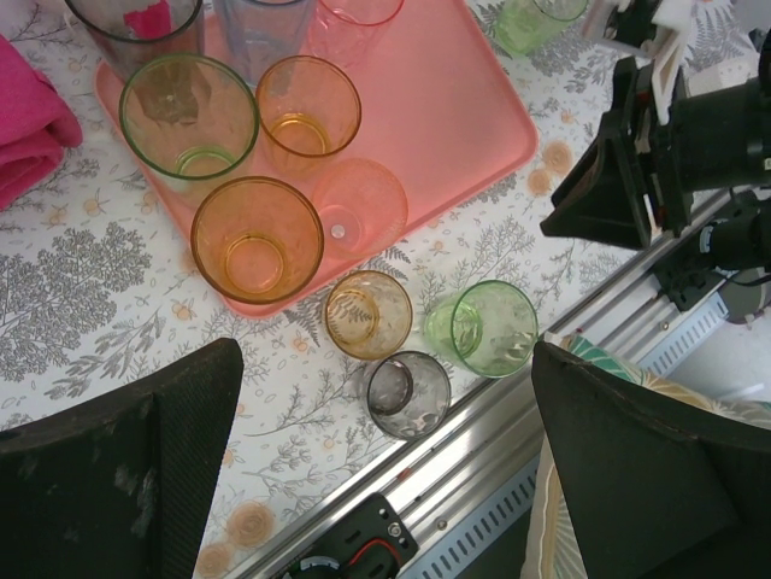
Looking down the gripper's axis, how far ahead of the tips is the tray seen at [446, 121]? Roughly is fine.
Approximately 381 millimetres.
The tray seen at [446, 121] is on the left or the right of the end effector?
The tray seen at [446, 121]? right.
